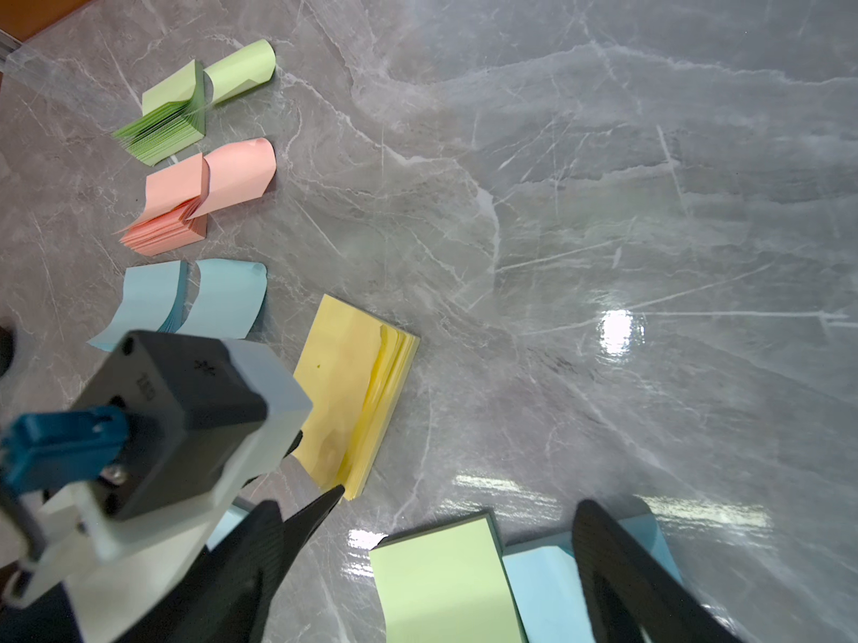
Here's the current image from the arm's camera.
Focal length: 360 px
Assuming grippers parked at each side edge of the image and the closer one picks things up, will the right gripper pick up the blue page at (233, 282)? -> no
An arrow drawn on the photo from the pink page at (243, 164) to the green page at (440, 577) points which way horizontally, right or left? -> right
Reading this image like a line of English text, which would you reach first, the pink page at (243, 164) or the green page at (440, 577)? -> the pink page
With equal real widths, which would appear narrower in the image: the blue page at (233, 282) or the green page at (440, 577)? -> the blue page
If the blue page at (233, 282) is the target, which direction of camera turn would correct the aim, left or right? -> left
